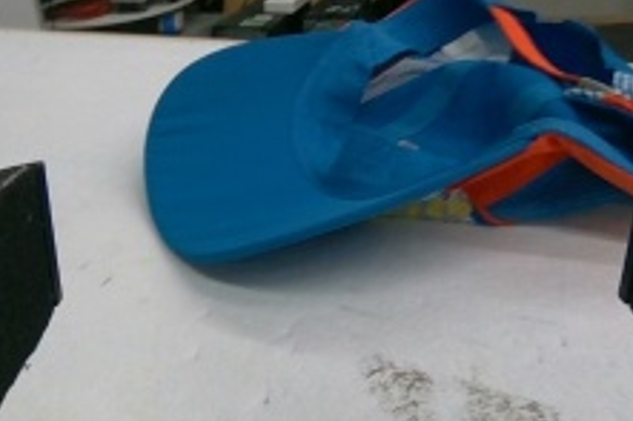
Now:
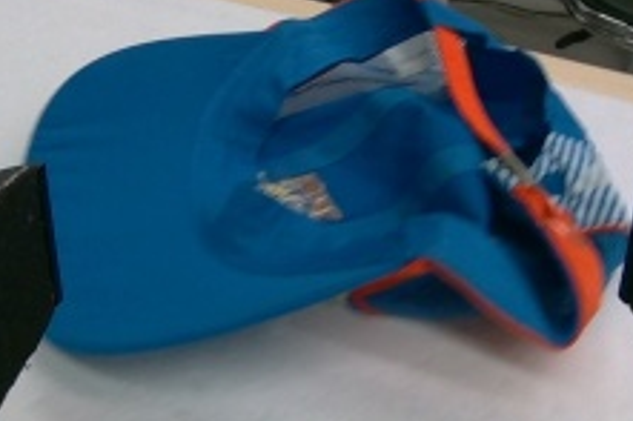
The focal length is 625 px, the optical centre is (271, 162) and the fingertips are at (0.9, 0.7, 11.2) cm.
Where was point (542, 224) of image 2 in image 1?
out of view
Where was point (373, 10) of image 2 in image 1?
[428, 12]
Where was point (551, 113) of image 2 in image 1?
[610, 62]
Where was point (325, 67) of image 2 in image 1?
[397, 54]
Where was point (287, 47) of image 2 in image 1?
[361, 40]
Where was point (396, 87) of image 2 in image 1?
[464, 62]
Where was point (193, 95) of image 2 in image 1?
[285, 85]
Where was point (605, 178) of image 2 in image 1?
out of view
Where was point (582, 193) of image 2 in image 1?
out of view
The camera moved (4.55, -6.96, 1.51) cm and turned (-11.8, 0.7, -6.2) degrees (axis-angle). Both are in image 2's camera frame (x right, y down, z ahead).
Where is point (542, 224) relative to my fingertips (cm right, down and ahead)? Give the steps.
In image 1: out of view, so can't triangulate
Estimated depth ≈ 20.6 cm
Right of the camera = (x - centre x) * depth / focal length = (542 - 271) * 20.6 / 625 = 8.9 cm
Down from the camera = (y - centre y) * depth / focal length = (224 - 162) * 20.6 / 625 = 2.0 cm
Offset = (right, down, depth) - fingertips = (8.9, 2.0, 20.6) - (0.9, 0.7, 11.2) = (8.0, 1.3, 9.4) cm
Between the fingers? no
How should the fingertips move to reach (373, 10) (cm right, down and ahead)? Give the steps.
In image 1: (428, 12)
Lens distortion: small
Without the rotation = (428, 12) rotated by (11.8, -0.7, 6.2) degrees = (454, -113)
Disparity in y = -113 - 10 = -123 px
Pixels from centre = -113 - 162 = -275 px
Depth = (focal length * move down - pixels from centre * move ahead) / disparity = (625 * (-6.96) - (-275) * 1.51) / (-123) = (-4350 - (-415.25)) / (-123) = -3934.75 / (-123) = 32.0 cm
Right of the camera = (x - centre x) * depth / focal length = (373 - 271) * 32.0 / 625 = 5.2 cm
Down from the camera = (y - centre y) * depth / focal length = (10 - 162) * 32.0 / 625 = -7.8 cm
Offset = (right, down, depth) - fingertips = (5.2, -7.8, 32.0) - (0.9, 0.7, 11.2) = (4.3, -8.5, 20.8) cm
Between the fingers? no
